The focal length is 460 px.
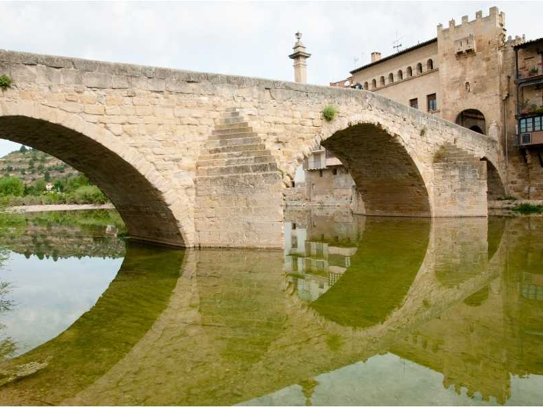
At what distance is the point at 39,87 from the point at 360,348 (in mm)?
6602

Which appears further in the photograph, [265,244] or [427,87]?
[427,87]

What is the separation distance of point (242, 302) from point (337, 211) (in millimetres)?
19415

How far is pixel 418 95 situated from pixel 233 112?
19653 millimetres

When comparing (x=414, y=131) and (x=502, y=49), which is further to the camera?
(x=502, y=49)

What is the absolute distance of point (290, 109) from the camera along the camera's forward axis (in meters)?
10.9

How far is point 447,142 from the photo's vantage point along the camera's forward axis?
17230 millimetres

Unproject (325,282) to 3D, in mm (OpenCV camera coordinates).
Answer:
(756, 1106, 6497)

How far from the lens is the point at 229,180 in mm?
9173

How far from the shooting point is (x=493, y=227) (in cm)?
1344

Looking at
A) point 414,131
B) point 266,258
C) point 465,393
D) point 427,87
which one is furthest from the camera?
point 427,87

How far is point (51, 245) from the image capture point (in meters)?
11.5

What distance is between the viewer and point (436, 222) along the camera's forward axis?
15148 mm

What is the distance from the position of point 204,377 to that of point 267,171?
19.3 feet

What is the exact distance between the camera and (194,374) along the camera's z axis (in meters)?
3.39

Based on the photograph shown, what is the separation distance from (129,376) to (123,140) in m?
5.94

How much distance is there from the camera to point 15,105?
7.32 m

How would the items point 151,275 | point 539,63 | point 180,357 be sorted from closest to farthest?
point 180,357
point 151,275
point 539,63

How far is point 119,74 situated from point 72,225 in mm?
10422

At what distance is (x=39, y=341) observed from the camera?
423 cm

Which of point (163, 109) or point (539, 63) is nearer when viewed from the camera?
point (163, 109)

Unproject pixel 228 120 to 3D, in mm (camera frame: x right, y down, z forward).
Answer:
(-907, -1751, 9799)

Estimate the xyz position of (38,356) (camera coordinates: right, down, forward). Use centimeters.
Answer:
(-191, 125, 383)
